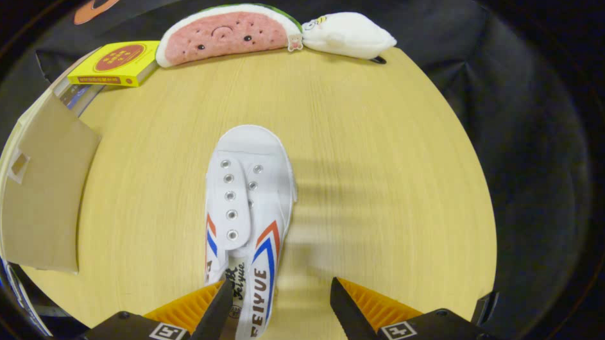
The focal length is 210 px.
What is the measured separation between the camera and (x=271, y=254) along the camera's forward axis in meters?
0.141

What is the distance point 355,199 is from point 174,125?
0.260m

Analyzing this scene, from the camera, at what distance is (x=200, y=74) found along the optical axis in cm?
30.8

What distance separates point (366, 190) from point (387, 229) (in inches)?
2.25

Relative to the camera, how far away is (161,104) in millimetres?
263

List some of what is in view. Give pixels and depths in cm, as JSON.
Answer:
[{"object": "pale wood-grain table", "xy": [382, 150], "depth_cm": 26.4}]

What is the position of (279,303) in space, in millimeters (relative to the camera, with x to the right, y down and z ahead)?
(-19, 141, 152)

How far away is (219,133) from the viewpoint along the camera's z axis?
0.241 meters

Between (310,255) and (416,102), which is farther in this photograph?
(416,102)

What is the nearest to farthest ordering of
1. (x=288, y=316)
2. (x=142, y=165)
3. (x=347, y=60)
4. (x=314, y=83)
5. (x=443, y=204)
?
1. (x=288, y=316)
2. (x=142, y=165)
3. (x=443, y=204)
4. (x=314, y=83)
5. (x=347, y=60)

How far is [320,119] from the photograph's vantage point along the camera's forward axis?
275mm

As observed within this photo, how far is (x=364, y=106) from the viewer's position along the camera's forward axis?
11.99 inches

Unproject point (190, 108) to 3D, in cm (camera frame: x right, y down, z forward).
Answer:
(-16.0, -10.9, 26.0)

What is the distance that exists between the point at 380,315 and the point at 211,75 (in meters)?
0.420

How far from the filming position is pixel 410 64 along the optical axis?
0.454 metres

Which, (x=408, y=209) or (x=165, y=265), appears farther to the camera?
(x=408, y=209)

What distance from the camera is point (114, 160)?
0.667 ft

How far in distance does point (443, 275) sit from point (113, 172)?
477 millimetres
